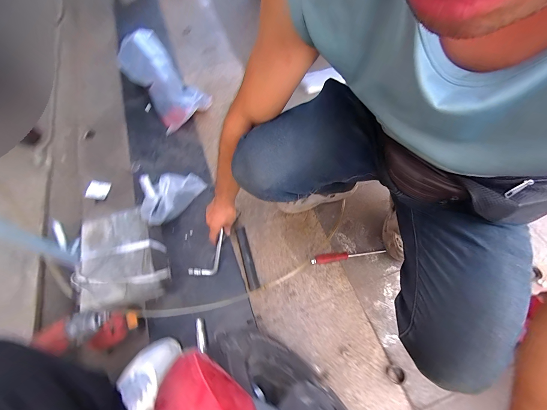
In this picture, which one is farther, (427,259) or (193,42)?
(193,42)

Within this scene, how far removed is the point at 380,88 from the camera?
287 mm

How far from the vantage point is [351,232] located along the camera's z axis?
78.7 cm

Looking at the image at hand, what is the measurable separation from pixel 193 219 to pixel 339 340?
58.6cm

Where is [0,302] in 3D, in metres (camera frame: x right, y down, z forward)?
(-0.639, 0.228, 0.563)

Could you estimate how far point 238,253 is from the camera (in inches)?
30.62

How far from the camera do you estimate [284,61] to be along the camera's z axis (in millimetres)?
320

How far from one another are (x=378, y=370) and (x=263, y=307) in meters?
0.34

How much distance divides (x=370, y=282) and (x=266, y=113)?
579mm

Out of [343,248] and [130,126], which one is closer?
[343,248]

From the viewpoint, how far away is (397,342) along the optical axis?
639mm

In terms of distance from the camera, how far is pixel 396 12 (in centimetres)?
20.9

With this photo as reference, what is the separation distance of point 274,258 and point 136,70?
1.01m

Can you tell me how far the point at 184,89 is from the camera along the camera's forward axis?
1.06 meters

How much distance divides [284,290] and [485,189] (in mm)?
532

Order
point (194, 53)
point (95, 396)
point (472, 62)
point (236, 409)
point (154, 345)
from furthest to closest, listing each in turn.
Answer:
point (194, 53) > point (154, 345) > point (95, 396) > point (236, 409) > point (472, 62)

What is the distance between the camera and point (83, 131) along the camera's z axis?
1.02 metres

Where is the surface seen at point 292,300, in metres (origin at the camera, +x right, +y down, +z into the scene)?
(0.055, 0.280, 0.704)

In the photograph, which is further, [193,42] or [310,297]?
[193,42]

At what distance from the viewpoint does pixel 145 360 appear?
61.9 cm

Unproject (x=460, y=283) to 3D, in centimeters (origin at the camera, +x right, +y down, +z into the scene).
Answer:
(30.1, 12.6, 38.8)

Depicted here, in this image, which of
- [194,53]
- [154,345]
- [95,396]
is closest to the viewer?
[95,396]

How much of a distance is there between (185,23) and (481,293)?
1809 millimetres
